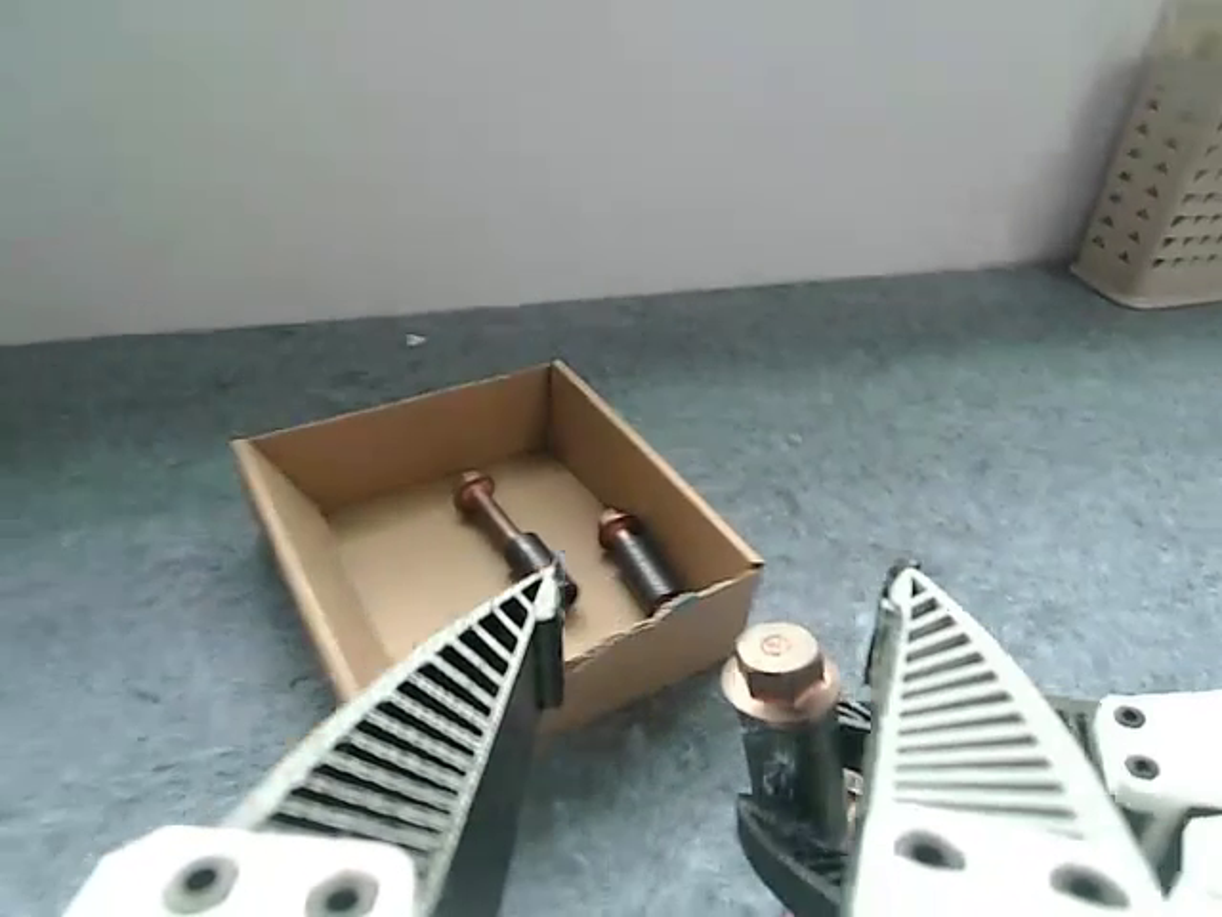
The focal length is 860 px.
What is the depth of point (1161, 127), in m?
0.553
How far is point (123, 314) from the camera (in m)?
0.474
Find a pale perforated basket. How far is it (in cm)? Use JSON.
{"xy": [1165, 172], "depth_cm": 55.8}
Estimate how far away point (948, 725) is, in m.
0.087
